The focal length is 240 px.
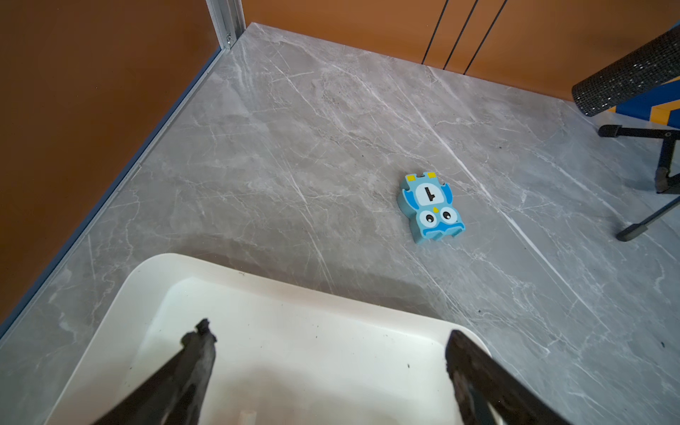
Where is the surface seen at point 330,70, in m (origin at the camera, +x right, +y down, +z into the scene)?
(-0.004, -0.195, 0.358)

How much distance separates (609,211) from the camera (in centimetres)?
28.2

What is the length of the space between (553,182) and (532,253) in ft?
0.358

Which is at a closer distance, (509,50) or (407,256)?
(407,256)

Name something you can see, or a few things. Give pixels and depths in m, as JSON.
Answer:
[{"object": "blue owl block", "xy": [430, 206], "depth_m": 0.245}]

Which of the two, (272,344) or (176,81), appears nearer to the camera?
(272,344)

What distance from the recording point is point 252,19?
0.414 metres

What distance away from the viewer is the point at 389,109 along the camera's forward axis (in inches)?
13.00

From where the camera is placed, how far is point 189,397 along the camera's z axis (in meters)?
0.084

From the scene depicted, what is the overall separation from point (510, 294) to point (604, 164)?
0.803ft

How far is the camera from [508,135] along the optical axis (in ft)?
1.070

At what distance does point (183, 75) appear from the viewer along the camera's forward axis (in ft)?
1.180

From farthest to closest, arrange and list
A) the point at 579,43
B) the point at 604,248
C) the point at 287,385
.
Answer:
the point at 579,43 → the point at 604,248 → the point at 287,385

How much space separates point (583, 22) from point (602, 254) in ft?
0.964

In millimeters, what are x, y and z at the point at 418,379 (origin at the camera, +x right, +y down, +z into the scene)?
(69, 129, 192)

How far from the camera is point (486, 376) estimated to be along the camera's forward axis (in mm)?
75

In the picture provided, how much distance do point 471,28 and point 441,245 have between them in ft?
1.057

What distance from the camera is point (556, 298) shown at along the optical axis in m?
0.231
